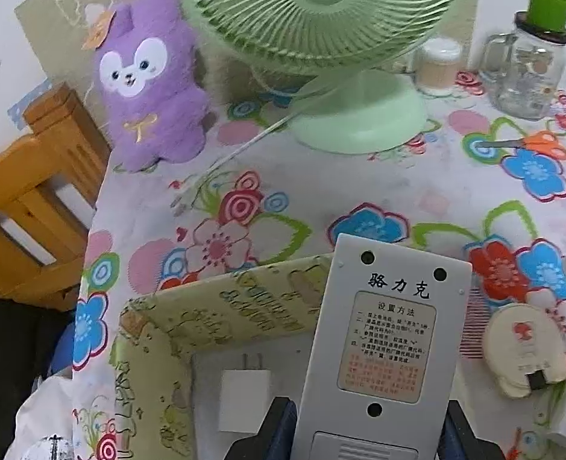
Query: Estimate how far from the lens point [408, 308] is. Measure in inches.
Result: ~4.0 inches
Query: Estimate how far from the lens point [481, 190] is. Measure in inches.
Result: ~13.7 inches
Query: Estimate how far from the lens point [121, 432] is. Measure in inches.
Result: ~7.1 inches
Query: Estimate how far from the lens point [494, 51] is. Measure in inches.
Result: ~15.2 inches
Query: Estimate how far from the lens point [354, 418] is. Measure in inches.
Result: ~3.7 inches
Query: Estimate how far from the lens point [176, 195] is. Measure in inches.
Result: ~16.9 inches
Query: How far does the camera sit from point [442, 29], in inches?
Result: ~17.8 inches
